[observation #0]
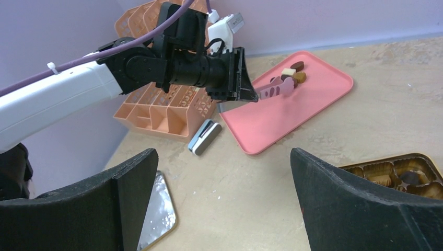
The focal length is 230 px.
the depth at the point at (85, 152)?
77.0cm
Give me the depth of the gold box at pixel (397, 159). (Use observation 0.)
34.8cm
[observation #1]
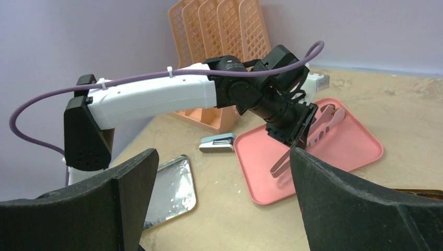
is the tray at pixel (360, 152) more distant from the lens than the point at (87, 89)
yes
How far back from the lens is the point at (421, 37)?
53.4cm
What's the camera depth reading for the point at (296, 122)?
43.9cm
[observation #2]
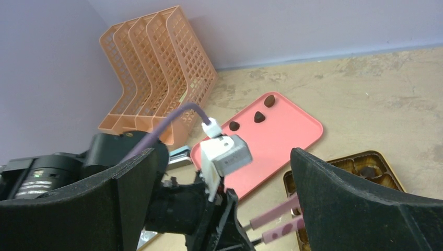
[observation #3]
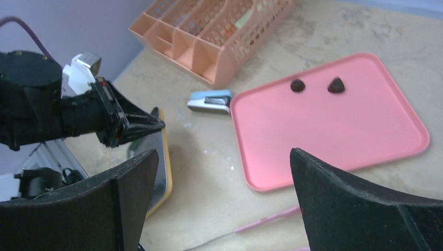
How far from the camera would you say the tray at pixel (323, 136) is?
41.6cm
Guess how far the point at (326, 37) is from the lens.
50.5cm
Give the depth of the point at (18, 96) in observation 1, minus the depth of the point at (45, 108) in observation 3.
32.7cm
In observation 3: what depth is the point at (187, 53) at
59.1cm
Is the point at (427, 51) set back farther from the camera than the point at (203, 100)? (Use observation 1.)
yes
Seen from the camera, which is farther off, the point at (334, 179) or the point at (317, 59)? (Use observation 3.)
the point at (317, 59)
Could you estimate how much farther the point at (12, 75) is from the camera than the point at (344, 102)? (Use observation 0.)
9.4cm
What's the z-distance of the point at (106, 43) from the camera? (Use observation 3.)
67.4cm
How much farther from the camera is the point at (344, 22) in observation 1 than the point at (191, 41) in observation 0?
26.4cm
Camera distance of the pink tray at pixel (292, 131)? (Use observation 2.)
55.9cm
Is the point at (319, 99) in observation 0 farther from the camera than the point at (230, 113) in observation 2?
no
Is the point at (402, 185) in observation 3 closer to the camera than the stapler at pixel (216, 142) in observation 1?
yes
